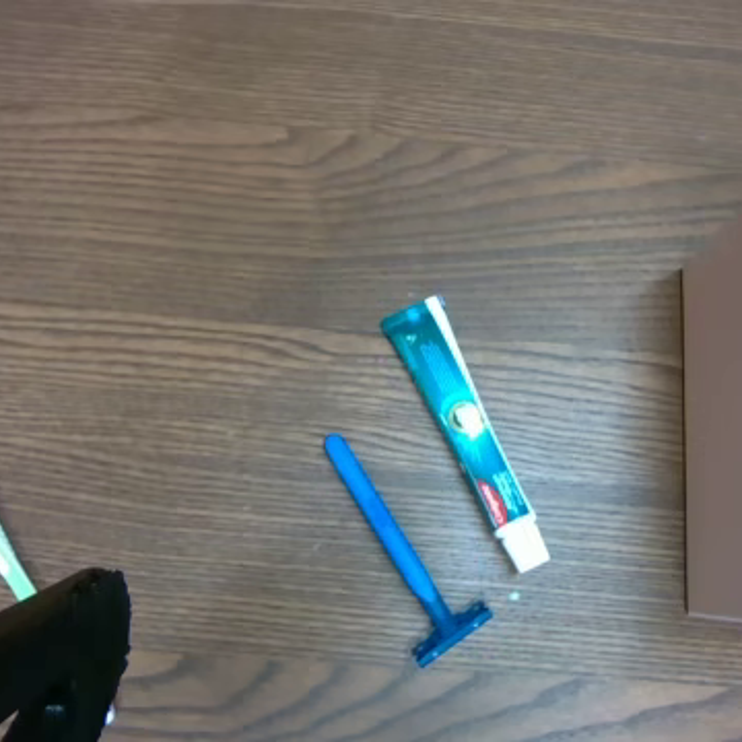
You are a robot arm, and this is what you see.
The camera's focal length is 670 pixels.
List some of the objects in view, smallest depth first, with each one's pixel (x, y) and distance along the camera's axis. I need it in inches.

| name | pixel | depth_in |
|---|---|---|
| blue razor | [452, 629] | 11.8 |
| toothpaste tube | [423, 336] | 13.4 |

